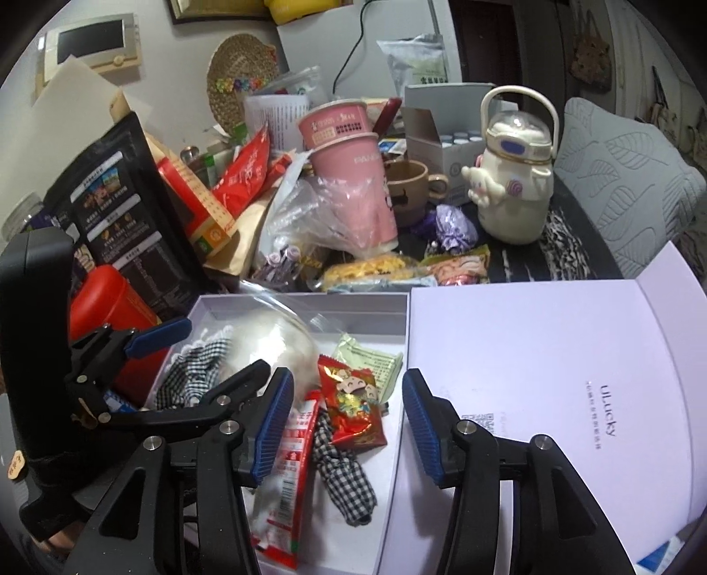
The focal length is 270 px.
**Question:** What depth would a depth sensor at the camera report for the red snack packet at (354, 409)? Roughly is fine.
**Answer:** 7 inches

**Question:** Estimate how far pixel (269, 248) lies from the box lid at (553, 376) in the physical scene. Roughly is fine.
**Answer:** 11 inches

**Question:** which of pixel (269, 248) and the box lid at (553, 376) does the camera see from farther away
**Answer:** Pixel (269, 248)

**Question:** If I drew a straight line from pixel (401, 93) to the red snack packet at (354, 409), how long would it be? Roughly is fine.
**Answer:** 17 inches

**Question:** I need to know which of pixel (400, 155) and the red-white sachet at (287, 478) is farther from the camera.
**Answer:** Pixel (400, 155)

**Question:** Report the depth value at the cream character bottle at (517, 177). Roughly is fine.
**Answer:** 9 inches

